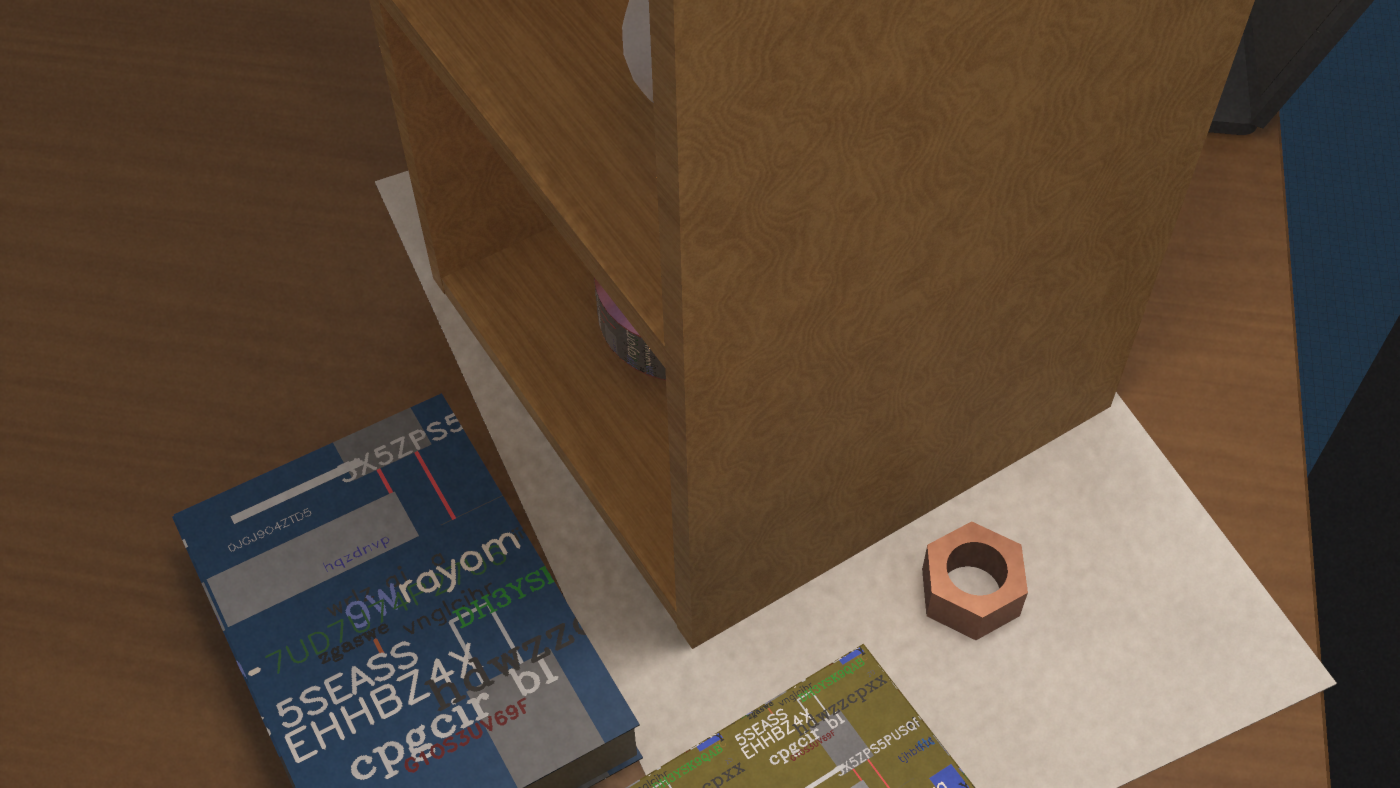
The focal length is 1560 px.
Prompt: How far apart are the book at [404, 620] and the nut at [985, 557] in real space, point to point? Reply in plain English.
Response: I'd say 23.7 cm.

Prompt: how far the surface at [1169, 190] from the surface at [654, 707]
Reply in plain English.
Response: I'd say 28.1 cm.

Prompt: Need depth of the book at [404, 620] from the camera. Reply in plain English.
Response: Somewhere near 60.8 cm.

Prompt: depth of the nut at [985, 557]
Reply in plain English.
Response: About 64.7 cm.

Prompt: Looking at this photo, what's the depth of the surface at [999, 732]? Reply in plain English.
Response: It's roughly 61.2 cm from the lens.

Prompt: How far away from the viewer does the surface at [1198, 201] sit? Reply in plain English.
Response: 77.6 cm or so.

